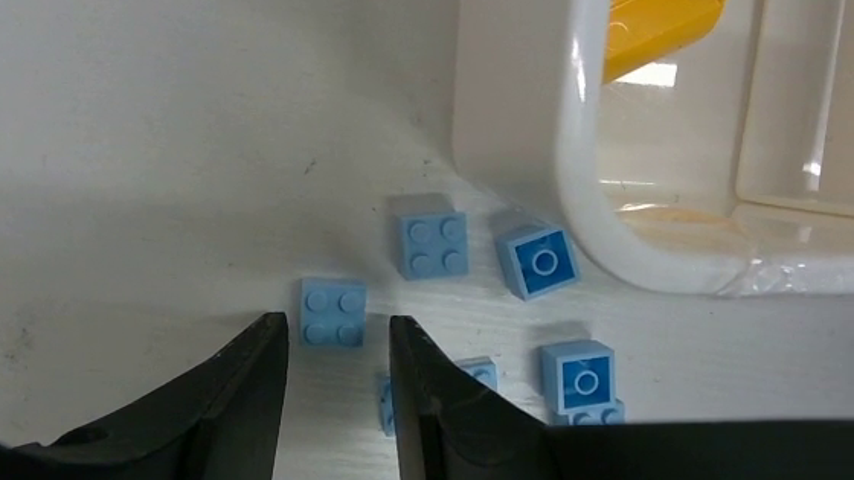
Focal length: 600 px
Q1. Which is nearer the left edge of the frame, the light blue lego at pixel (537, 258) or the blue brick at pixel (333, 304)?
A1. the blue brick

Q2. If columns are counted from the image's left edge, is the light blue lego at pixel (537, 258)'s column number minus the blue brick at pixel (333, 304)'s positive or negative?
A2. positive

